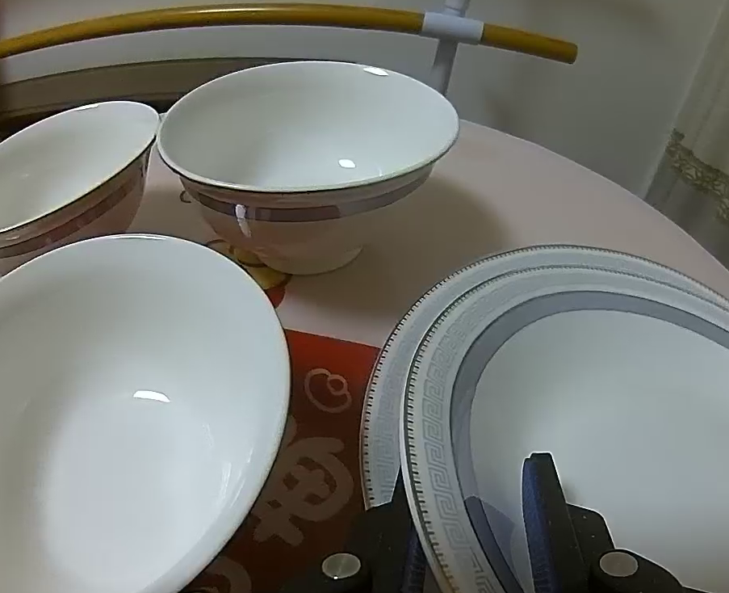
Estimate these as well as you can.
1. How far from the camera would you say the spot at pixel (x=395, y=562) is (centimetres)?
8.3 cm.
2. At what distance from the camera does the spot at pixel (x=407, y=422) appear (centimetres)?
11.7 cm.
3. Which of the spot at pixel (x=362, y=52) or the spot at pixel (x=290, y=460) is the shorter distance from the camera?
The spot at pixel (x=290, y=460).
